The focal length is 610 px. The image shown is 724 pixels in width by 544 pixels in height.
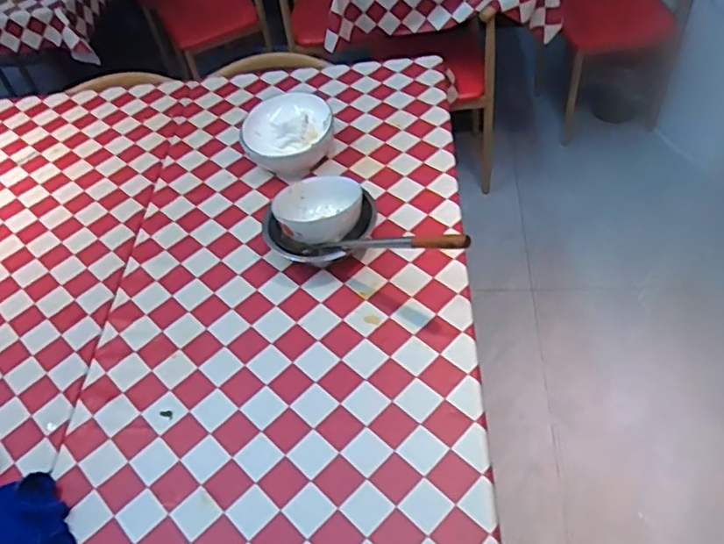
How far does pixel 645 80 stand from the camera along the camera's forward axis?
6.838 ft

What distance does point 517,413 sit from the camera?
1.64m

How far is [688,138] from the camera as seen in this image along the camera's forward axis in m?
2.06

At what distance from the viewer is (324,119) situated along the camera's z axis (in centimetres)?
119.1

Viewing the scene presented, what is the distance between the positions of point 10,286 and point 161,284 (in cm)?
29.8

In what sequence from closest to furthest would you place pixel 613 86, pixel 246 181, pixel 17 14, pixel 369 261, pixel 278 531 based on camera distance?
pixel 278 531 < pixel 369 261 < pixel 246 181 < pixel 17 14 < pixel 613 86

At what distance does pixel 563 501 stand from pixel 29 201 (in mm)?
1385

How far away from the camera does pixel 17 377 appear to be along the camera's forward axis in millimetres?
975

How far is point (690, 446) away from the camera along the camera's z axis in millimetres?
1541

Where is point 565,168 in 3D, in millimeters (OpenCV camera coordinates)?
(733, -370, 2184)

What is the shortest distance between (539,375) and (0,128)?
1.50 meters

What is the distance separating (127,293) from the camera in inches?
41.61

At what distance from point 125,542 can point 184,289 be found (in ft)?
1.36

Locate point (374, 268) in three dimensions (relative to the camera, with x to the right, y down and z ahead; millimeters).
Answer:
(21, -7, 1024)

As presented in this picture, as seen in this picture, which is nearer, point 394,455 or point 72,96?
point 394,455

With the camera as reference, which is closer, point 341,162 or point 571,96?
point 341,162

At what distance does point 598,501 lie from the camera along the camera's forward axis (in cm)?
146.6

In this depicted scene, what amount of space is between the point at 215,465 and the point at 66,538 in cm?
20.2

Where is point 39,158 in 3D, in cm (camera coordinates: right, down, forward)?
(-70.5, -24.8, 132.9)

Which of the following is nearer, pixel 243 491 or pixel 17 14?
pixel 243 491

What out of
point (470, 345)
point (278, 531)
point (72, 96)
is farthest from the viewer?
point (72, 96)

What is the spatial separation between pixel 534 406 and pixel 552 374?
118mm

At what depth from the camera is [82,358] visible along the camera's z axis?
97.0 centimetres
